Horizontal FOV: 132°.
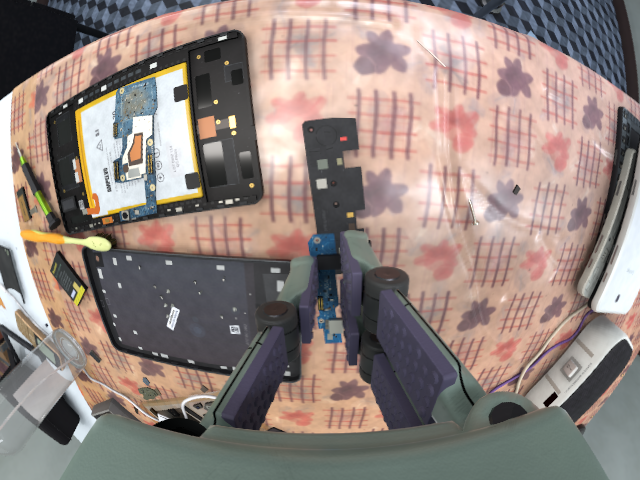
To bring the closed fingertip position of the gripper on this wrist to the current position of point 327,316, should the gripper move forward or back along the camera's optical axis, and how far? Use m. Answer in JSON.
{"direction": "forward", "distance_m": 0.026}

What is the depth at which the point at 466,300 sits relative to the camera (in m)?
0.207

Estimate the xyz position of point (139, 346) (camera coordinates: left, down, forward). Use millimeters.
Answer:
(190, 112, 234)

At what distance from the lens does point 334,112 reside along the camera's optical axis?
162mm

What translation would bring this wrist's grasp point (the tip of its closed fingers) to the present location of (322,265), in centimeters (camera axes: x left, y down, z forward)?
(0.3, -0.9, 1.2)

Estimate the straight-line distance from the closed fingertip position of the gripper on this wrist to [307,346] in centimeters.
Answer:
11.9

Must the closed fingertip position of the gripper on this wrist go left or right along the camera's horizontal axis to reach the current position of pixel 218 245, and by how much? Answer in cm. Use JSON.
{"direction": "left", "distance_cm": 7.9}

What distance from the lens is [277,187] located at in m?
0.179

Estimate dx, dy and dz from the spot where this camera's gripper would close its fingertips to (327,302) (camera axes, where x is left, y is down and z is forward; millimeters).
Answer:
(0, 13, 22)

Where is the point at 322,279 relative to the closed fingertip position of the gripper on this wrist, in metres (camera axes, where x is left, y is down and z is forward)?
(0.003, -0.001, 0.018)

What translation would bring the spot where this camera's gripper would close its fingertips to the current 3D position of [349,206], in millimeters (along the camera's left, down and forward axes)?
(-15, -44, 51)

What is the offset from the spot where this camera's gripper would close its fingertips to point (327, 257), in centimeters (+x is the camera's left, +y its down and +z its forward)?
(0.1, -1.3, 1.0)

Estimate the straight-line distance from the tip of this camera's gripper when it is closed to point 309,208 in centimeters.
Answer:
7.1

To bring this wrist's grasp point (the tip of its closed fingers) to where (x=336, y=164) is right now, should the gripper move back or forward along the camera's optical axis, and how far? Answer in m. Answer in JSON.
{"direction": "forward", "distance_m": 0.042}

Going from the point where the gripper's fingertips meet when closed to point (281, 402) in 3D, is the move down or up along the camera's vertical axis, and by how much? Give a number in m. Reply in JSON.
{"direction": "down", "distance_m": 0.147}

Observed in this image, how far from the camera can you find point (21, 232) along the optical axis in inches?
7.41

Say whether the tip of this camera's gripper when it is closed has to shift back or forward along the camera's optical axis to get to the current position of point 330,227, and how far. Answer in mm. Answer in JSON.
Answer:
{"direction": "forward", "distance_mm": 56}

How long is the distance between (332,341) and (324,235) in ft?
0.222
